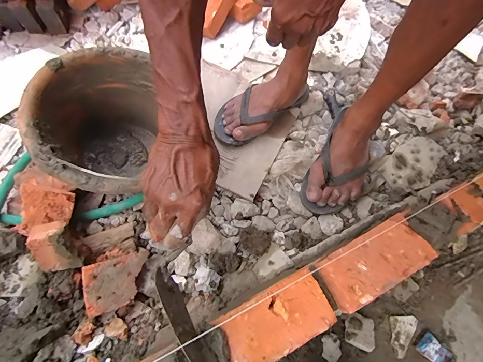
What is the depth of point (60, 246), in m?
0.45
